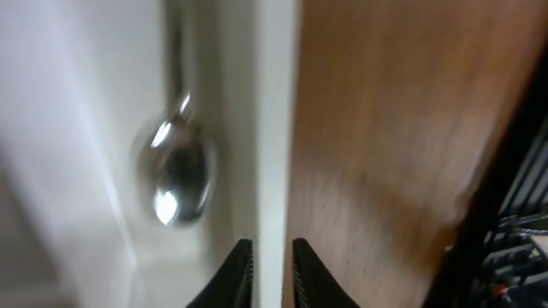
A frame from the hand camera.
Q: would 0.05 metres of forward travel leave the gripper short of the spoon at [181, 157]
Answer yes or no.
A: Yes
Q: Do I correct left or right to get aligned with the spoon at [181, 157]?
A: Left, I think.
